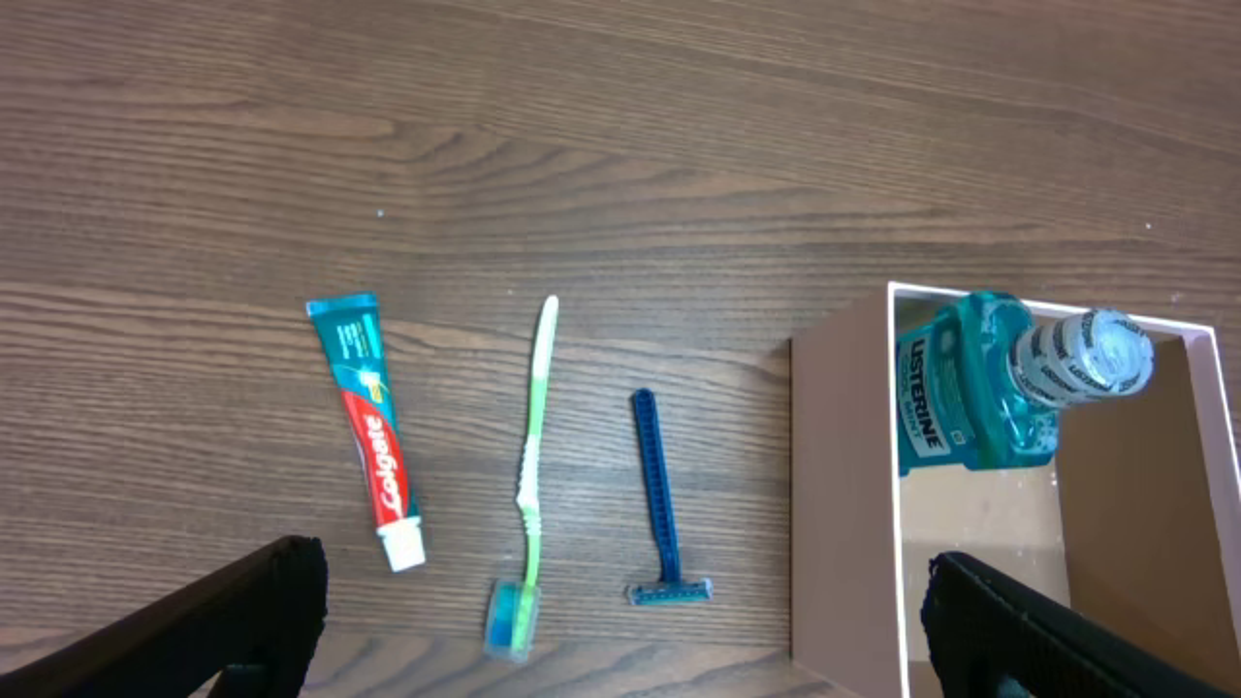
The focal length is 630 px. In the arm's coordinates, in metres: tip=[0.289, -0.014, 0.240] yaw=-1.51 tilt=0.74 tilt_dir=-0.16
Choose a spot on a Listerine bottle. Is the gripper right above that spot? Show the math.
Listerine bottle: at (993, 369)
Spot straight below the gripper: (527, 534)
Error right in the image ≈ 0.173 m
Error up in the image ≈ 0.068 m
Image right, in the arm's axes = (cos(yaw), sin(yaw)) = (cos(-1.51), sin(-1.51)) = (0.061, -0.998)
Image up, in the arm's axes = (-sin(yaw), cos(yaw)) = (0.998, 0.061)
Move = error right * image right + error up * image up = 0.173 * (0.061, -0.998) + 0.068 * (0.998, 0.061) = (0.078, -0.169) m
New position = tip + move = (0.289, -0.014) + (0.078, -0.169) = (0.367, -0.183) m
Distance to move = sqrt(0.078^2 + (-0.169)^2) = 0.186 m
Lined up (within 0.02 m)? 0.186 >= 0.02, so no
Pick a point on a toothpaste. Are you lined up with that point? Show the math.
Toothpaste: at (342, 317)
Spot straight below the gripper: (527, 534)
Error right in the image ≈ -0.101 m
Error up in the image ≈ 0.107 m
Image right, in the arm's axes = (cos(yaw), sin(yaw)) = (cos(-1.51), sin(-1.51)) = (0.061, -0.998)
Image up, in the arm's axes = (-sin(yaw), cos(yaw)) = (0.998, 0.061)
Move = error right * image right + error up * image up = -0.101 * (0.061, -0.998) + 0.107 * (0.998, 0.061) = (0.101, 0.107) m
New position = tip + move = (0.289, -0.014) + (0.101, 0.107) = (0.390, 0.093) m
Distance to move = sqrt(0.101^2 + 0.107^2) = 0.147 m
Lined up (within 0.02 m)? 0.147 >= 0.02, so no
